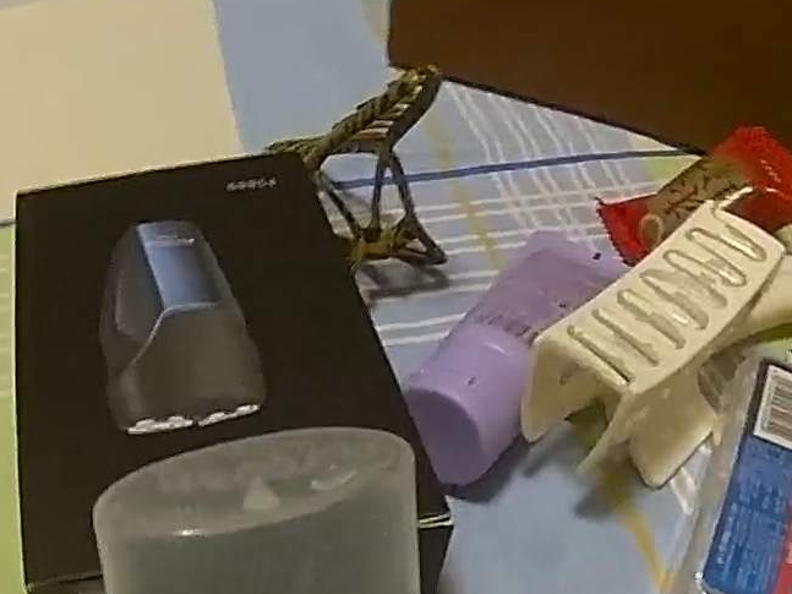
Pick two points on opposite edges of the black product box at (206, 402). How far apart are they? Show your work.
Actual span ≈ 7.7 cm
Edge pixels: (17, 431), (392, 375)
Span in the image = sqrt((392 - 17)^2 + (431 - 375)^2) = 379 px
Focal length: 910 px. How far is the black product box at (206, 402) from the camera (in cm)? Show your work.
Distance = focal length * actual span / span in the image = 910 * 7.7 / 379 = 18.5 cm
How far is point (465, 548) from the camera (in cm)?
20.9
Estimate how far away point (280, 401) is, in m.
0.18
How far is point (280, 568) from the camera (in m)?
0.12
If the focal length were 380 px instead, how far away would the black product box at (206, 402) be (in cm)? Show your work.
Distance = focal length * actual span / span in the image = 380 * 7.7 / 379 = 7.7 cm
